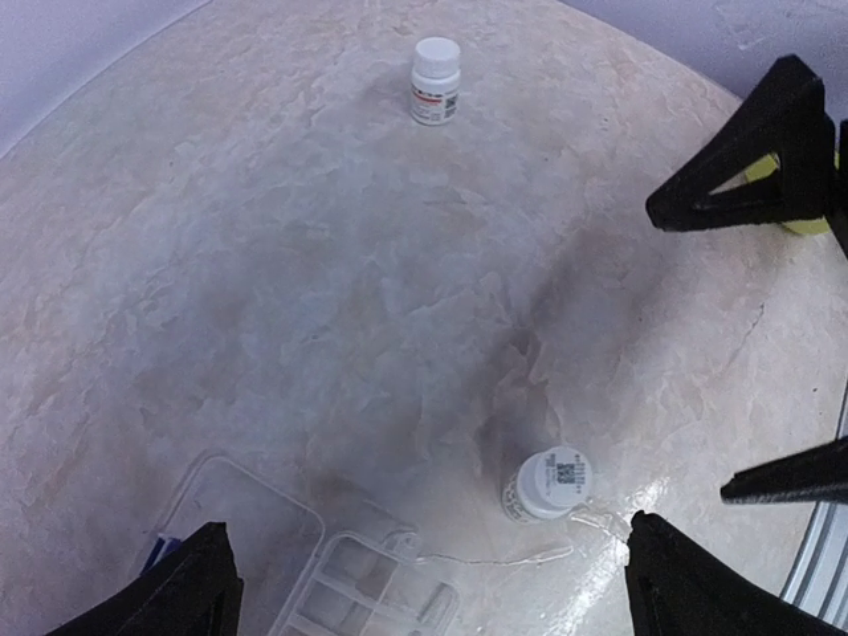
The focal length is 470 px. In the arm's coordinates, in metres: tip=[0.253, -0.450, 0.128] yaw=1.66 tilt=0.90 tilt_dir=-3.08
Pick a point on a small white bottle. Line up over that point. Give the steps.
Small white bottle: pixel (437, 53)
Going straight down, the gripper lands at: (420, 539)
Gap right in the image ≈ 0.012 m
Gap up in the image ≈ 0.272 m
Image right, in the arm's axes = (cos(yaw), sin(yaw)) = (cos(1.66), sin(1.66)) = (-0.089, 0.996)
Image up, in the arm's axes = (-sin(yaw), cos(yaw)) = (-0.996, -0.089)
Move = gap right × image right + gap up × image up = 0.012 × (-0.089, 0.996) + 0.272 × (-0.996, -0.089) = (-0.272, -0.012) m
Target = tip + move = (0.253, -0.450) + (-0.272, -0.012) = (-0.019, -0.462) m
Distance to move = √((-0.272)² + (-0.012)²) = 0.272 m
Lined up to begin with (within 0.02 m)? 0.272 ≥ 0.02, so no
